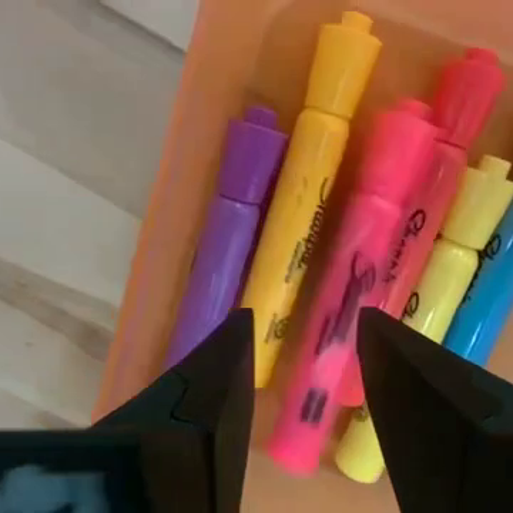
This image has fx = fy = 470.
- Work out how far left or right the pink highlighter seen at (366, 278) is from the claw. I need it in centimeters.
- right: 2.0 centimetres
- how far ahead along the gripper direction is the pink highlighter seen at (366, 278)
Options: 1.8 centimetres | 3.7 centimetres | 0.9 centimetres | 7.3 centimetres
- 3.7 centimetres
